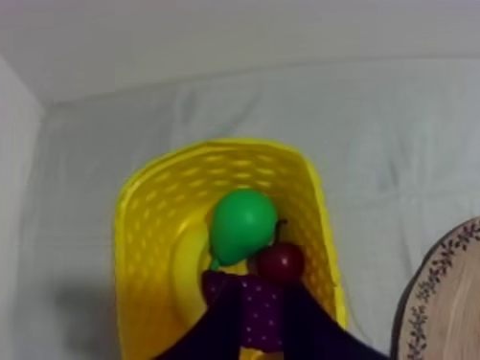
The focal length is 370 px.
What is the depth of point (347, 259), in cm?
40.4
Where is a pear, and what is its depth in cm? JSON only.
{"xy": [242, 225], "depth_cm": 37.0}
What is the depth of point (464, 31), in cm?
45.7
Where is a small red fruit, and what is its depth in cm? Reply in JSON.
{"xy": [281, 261], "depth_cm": 36.1}
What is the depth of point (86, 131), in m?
0.512
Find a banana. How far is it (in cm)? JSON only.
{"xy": [188, 273], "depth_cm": 39.1}
